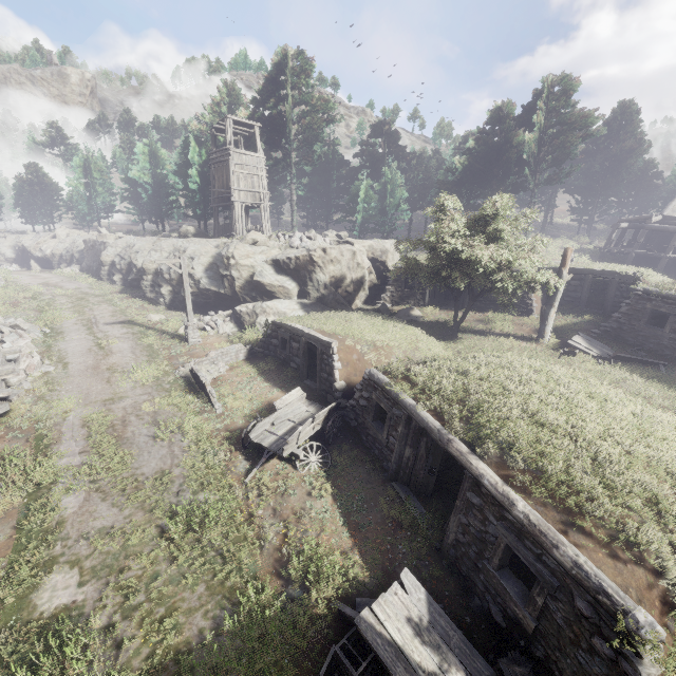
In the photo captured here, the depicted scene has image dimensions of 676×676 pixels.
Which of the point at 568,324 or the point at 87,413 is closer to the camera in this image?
the point at 87,413

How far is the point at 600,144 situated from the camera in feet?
139

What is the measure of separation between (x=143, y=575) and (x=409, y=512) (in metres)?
6.58

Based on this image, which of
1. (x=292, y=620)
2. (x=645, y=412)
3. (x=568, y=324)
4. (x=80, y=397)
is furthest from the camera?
(x=568, y=324)

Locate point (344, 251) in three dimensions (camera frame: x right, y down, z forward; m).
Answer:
(0.44, -5.54, 21.75)

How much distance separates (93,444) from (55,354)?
8607 mm

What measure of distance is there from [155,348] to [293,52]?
28808 mm

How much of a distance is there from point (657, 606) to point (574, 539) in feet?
3.93

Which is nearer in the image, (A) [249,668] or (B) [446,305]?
(A) [249,668]

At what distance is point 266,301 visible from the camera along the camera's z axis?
22.3m

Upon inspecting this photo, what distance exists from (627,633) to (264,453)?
349 inches

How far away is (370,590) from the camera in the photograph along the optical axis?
770 cm

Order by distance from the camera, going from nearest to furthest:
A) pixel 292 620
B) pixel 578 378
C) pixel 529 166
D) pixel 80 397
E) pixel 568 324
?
pixel 292 620 → pixel 578 378 → pixel 80 397 → pixel 568 324 → pixel 529 166

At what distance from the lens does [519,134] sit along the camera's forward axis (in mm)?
26219

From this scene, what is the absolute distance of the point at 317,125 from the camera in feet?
105

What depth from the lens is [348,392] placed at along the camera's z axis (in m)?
13.4

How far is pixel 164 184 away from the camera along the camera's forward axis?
41.5 metres

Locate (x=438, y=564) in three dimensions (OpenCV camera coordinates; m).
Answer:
(2.36, 5.30, 7.90)

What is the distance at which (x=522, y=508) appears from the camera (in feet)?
21.4

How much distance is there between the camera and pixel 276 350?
1758 centimetres

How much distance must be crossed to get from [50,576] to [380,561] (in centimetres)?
745

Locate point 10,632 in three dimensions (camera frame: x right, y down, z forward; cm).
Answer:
(-635, 569, 654)

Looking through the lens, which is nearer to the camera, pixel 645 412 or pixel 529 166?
pixel 645 412
